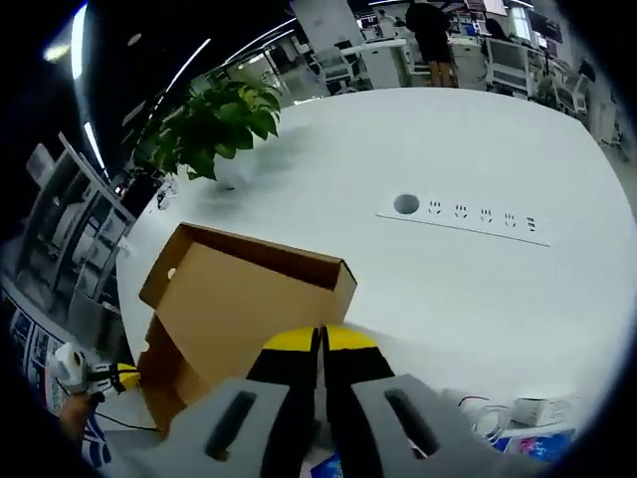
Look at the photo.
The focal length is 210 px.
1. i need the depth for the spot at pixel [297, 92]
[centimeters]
About 388.0 centimeters from the camera.
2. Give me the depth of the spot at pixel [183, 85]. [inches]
153.6 inches from the camera.
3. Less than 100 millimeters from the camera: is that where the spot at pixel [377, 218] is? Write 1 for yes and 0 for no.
0
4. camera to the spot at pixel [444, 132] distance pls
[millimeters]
367 millimeters.
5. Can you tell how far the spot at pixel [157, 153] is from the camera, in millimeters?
Somewhere near 409 millimeters.
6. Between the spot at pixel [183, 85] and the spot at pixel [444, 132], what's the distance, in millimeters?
Just about 6840 millimeters.
